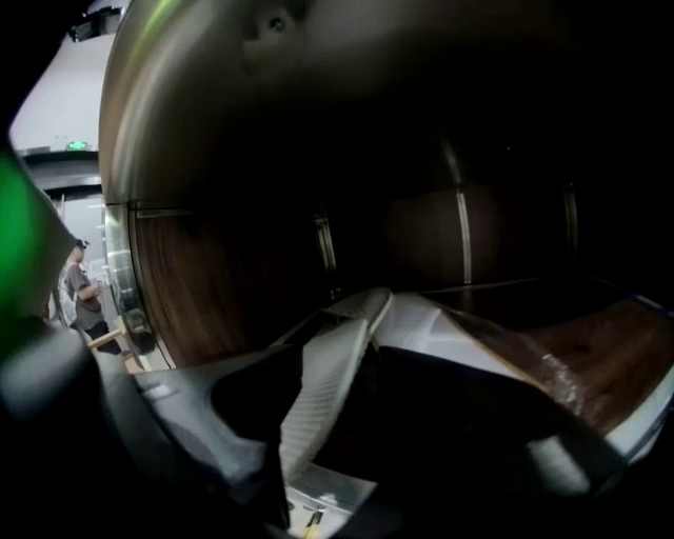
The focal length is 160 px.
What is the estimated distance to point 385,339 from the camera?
0.173m

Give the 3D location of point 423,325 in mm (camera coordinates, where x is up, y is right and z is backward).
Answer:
(-62, 92, -156)

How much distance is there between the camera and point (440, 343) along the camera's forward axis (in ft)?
0.451

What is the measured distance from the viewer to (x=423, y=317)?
0.166 meters

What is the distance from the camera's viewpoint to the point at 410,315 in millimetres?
181

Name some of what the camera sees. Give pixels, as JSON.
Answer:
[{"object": "cart shelf", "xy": [620, 354]}]

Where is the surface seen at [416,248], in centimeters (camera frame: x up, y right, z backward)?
(4.5, 17.5, -33.9)

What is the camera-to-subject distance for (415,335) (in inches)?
6.07

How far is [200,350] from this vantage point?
0.499ft

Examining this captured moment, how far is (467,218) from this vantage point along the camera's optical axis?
11.47 inches

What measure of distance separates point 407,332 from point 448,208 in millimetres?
294

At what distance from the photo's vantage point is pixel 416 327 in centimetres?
16.1
